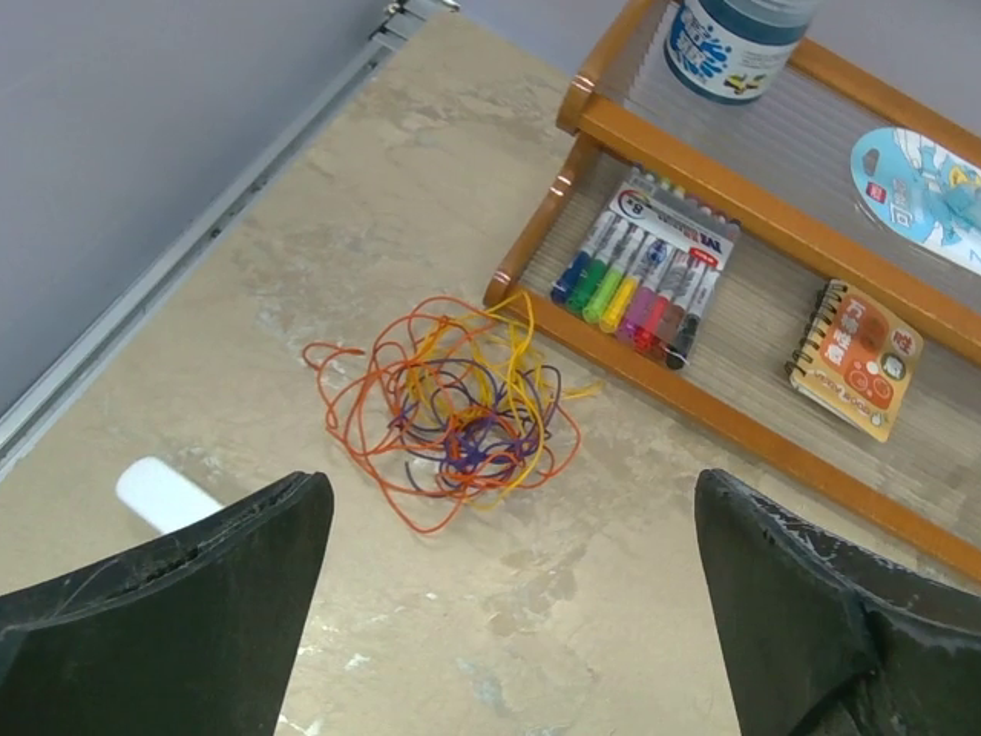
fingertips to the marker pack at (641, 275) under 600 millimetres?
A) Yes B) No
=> A
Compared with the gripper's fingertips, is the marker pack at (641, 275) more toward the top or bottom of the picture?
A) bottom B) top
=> B
